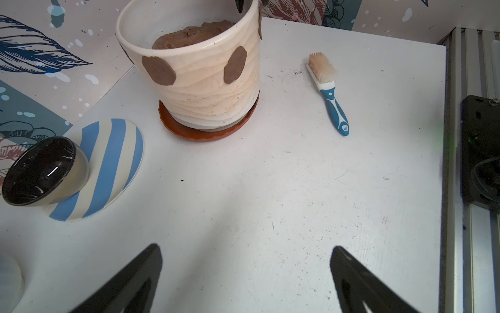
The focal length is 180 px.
Can you confirm the jaws are lined up with the large cream-white ribbed ceramic pot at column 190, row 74 to within 4.1 cm?
No
displacement to the brush at column 322, row 71, fingertip origin, gripper axes
(in cm) Roughly is fine.
right 15, up 7 and forward 33
What left-right shift would put the TCP in line with the round blue-and-cream striped plate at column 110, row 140? (in cm) Roughly is fine.
left 29
In this wrist-cam shot, is the small glossy black bowl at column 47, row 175 on the left or the right side of the fingers?
left
In the direction the gripper is pointing, how far off is the large cream-white ribbed ceramic pot? (in cm) Roughly is fine.
18
What's the remaining forward stroke to the small glossy black bowl? (in cm) Roughly is fine.
20
Looking down the gripper's axis, how far ahead of the tips is the round blue-and-cream striped plate? (in cm) Roughly is fine.
28
